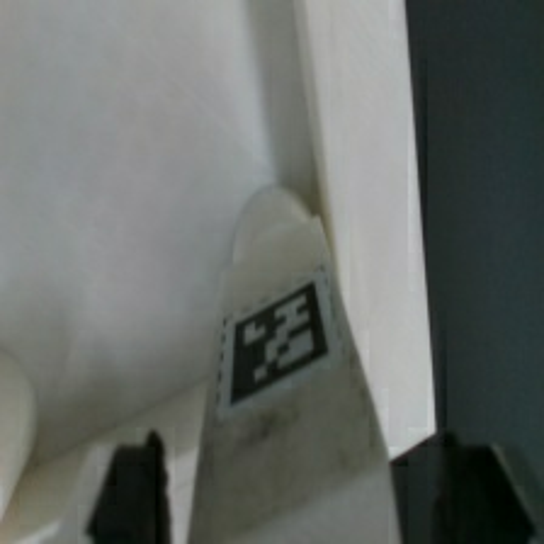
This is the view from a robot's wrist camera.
How far back from the lens is the surface at (x=367, y=503) (centimeters)?
Answer:
5.7
How far back from the lens is the surface at (x=200, y=178) (centimeters)?
Answer:
14.3
How far back from the lens is the surface at (x=382, y=125) (centimeters)?
Answer:
11.6
